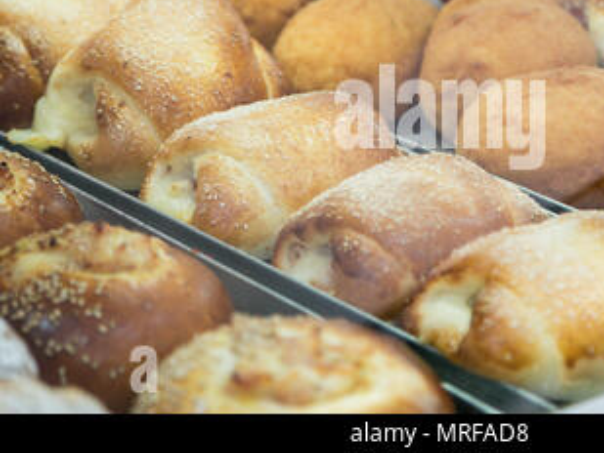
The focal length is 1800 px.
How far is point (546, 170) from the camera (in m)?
0.844
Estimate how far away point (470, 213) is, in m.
0.746
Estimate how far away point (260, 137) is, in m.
0.799
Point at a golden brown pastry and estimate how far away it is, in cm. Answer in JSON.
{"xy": [292, 373], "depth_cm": 64.2}
